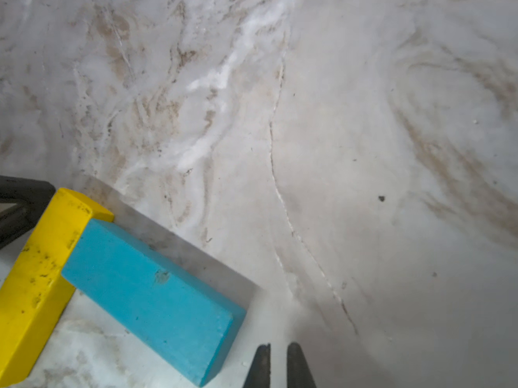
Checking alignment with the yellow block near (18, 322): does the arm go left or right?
left
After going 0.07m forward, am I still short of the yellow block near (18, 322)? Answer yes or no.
No
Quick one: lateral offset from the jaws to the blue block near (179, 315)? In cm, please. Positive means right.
-4.2
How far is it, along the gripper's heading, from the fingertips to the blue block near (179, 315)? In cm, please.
1.6
